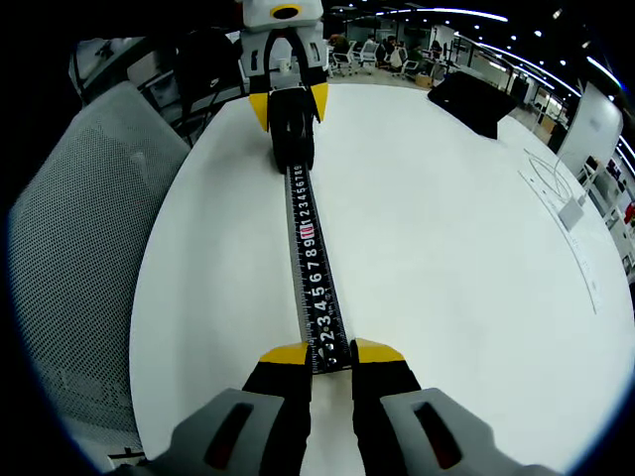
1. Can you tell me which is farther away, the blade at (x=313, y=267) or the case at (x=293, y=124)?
case
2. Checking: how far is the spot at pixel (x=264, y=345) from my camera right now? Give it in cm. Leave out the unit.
12.5
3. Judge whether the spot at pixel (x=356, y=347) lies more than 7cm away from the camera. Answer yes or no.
yes
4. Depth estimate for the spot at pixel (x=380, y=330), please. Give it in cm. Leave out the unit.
13.0
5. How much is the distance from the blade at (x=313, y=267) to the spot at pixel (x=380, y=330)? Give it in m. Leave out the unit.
0.064
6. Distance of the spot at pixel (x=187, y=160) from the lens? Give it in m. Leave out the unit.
0.267
